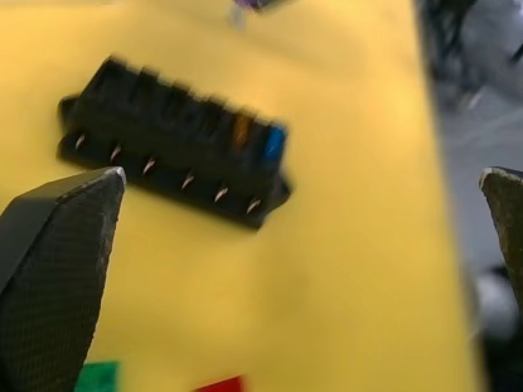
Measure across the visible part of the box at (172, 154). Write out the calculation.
Actual span ≈ 4.5 cm
Edges: (158, 193), (194, 95)
Span in pixels = √((194 - 158)² + (193 - 95)²) = 104 px
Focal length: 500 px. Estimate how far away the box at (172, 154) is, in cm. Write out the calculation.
Distance from the camera = focal length × actual span / span in pixels = 500 × 4.5 / 104 = 21.6 cm
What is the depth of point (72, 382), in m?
0.073
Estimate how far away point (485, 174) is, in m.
0.099
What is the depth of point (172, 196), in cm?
20.7
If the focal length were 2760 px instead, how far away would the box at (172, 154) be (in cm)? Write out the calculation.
Distance from the camera = focal length × actual span / span in pixels = 2760 × 4.5 / 104 = 119.4 cm
